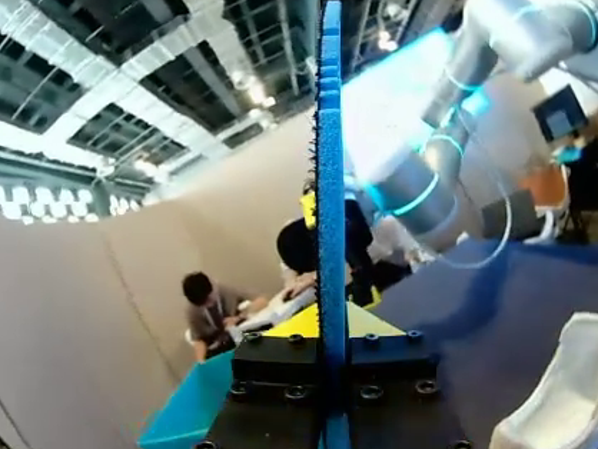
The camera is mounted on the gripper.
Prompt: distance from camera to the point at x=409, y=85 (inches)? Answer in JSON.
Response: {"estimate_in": 68.9}

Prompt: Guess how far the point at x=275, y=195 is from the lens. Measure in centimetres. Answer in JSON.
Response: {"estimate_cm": 244.9}

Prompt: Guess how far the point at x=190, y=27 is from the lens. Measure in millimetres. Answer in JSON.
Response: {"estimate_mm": 4397}

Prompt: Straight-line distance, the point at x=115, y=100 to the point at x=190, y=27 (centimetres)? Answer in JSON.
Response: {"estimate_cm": 212.9}

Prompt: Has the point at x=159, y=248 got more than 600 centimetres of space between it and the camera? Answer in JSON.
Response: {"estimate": false}

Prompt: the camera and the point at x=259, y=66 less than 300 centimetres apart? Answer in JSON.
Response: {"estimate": false}

